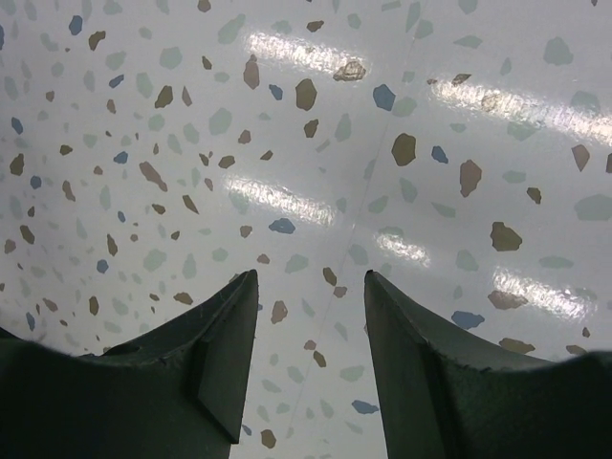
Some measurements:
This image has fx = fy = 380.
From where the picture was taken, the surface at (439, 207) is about 9 in away.
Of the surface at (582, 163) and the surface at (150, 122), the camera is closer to the surface at (582, 163).
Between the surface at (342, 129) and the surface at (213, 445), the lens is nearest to the surface at (213, 445).
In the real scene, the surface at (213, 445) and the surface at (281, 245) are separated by 7 in, point to point.
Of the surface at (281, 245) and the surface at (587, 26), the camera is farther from the surface at (281, 245).
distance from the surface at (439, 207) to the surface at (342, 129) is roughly 3 in
